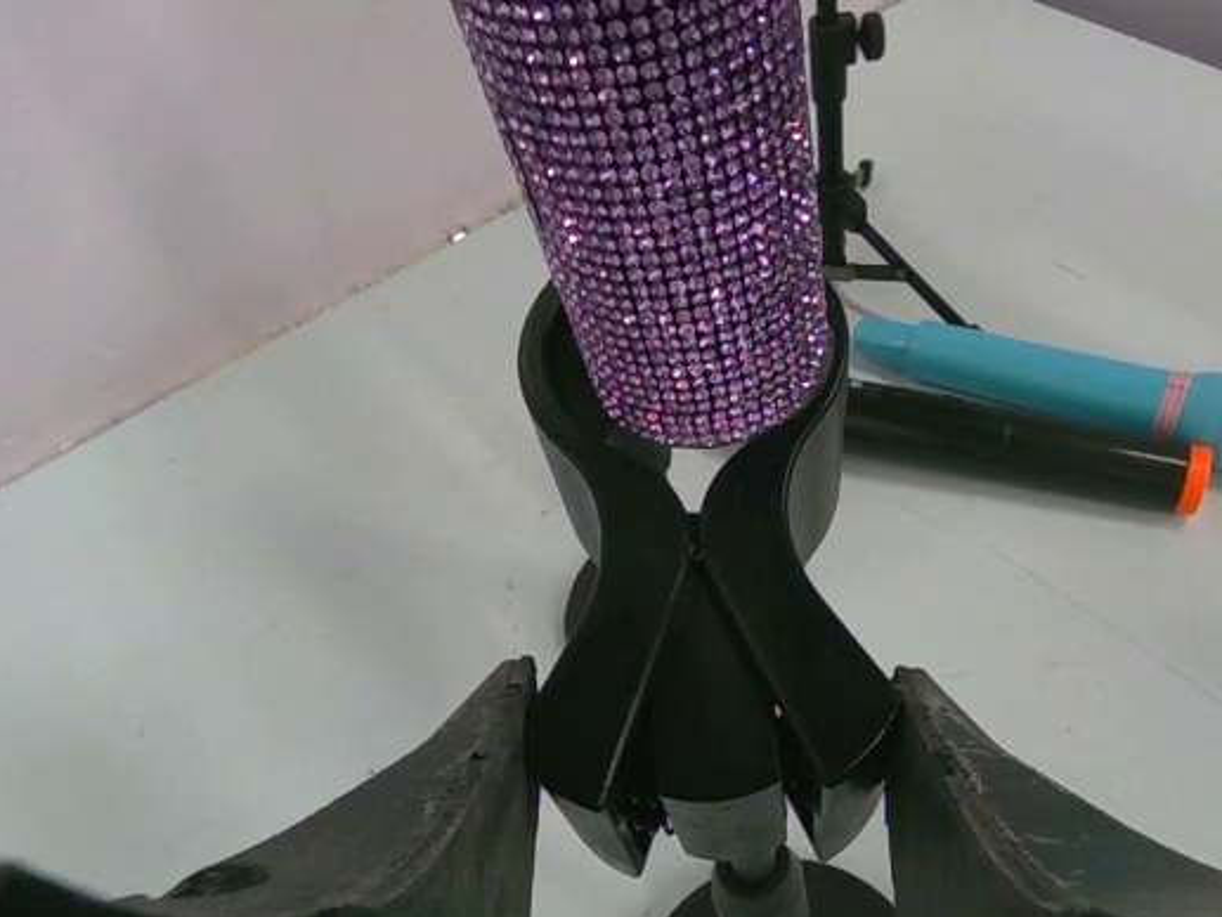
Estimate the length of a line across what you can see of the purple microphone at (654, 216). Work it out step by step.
Real size ≈ 3.6 cm
Edges: (535, 228), (815, 201)
Apparent size = √((815 − 535)² + (228 − 201)²) = 281 px
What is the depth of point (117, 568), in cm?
53.8
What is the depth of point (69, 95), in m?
0.52
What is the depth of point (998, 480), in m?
0.50
